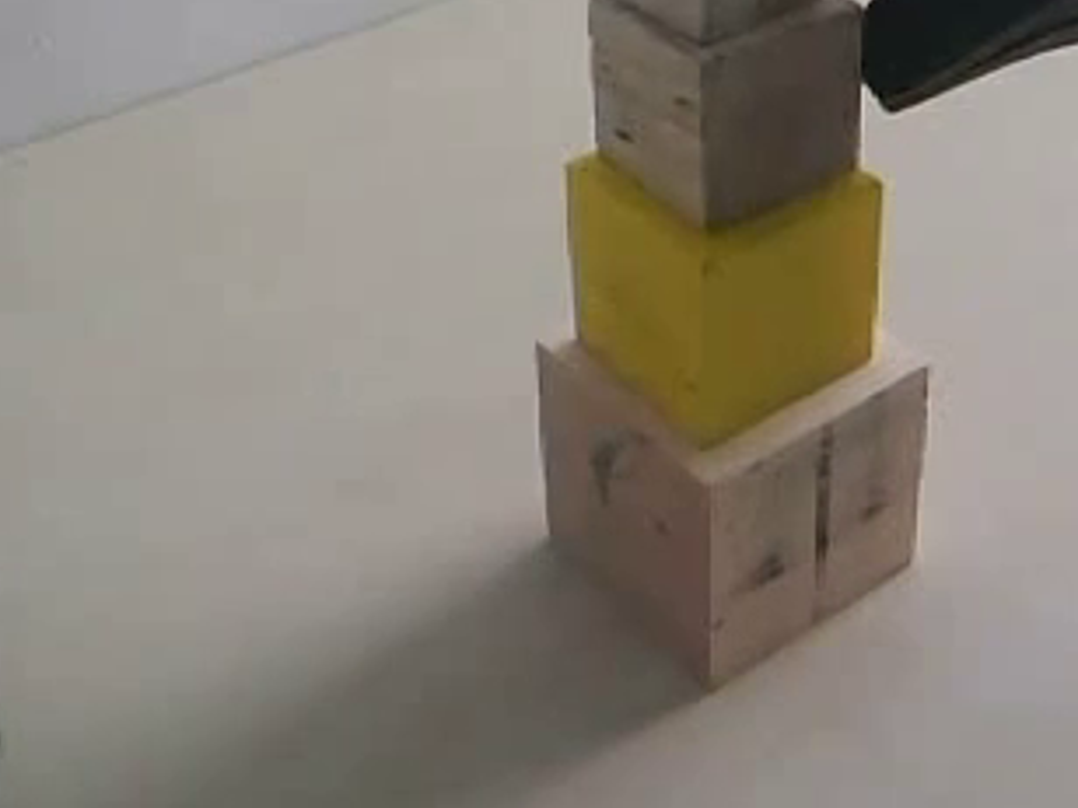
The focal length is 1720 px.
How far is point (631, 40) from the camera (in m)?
0.420
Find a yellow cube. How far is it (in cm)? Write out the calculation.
Pixel: (726, 327)
Opposite edges: (574, 295), (874, 315)
Apparent size = sqrt((874 - 574)^2 + (315 - 295)^2) = 301 px
True size: about 8.1 cm
Distance from the camera = focal length * true size / apparent size = 1720 * 8.1 / 301 = 46.3 cm
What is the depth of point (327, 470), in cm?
55.8
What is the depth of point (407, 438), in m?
0.569
